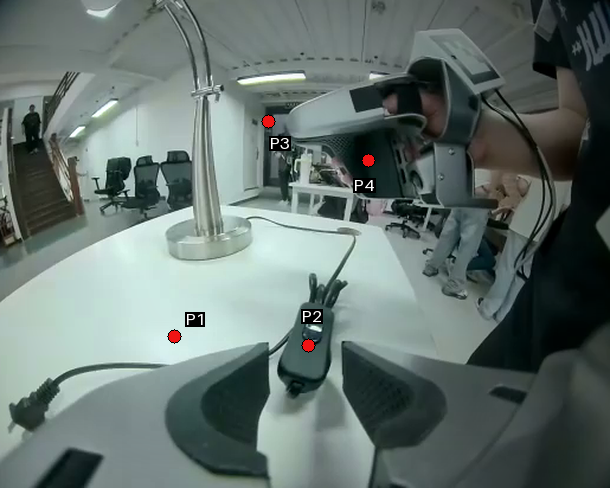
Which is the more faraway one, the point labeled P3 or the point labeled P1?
Of the point labeled P3 and the point labeled P1, the more distant from the viewpoint is the point labeled P3.
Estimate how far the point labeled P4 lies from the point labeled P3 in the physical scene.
The straight-line distance between the point labeled P3 and the point labeled P4 is 522.4 centimeters.
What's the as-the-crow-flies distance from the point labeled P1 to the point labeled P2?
The estimated distance from the point labeled P2 to the point labeled P1 is 11.7 centimeters.
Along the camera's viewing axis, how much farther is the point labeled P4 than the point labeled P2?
The distance from the camera to the point labeled P4 minus the distance to the point labeled P2 comes out to 5.9 centimeters.
